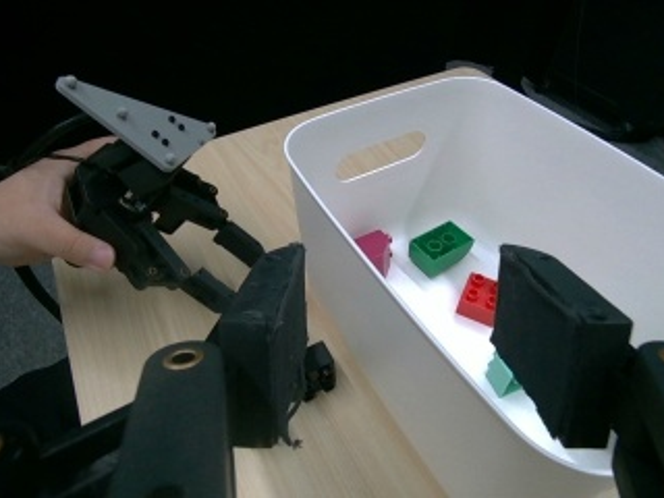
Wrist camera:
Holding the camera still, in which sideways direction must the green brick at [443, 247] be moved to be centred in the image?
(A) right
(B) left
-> B
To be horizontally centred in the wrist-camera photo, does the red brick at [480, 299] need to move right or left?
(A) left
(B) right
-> A
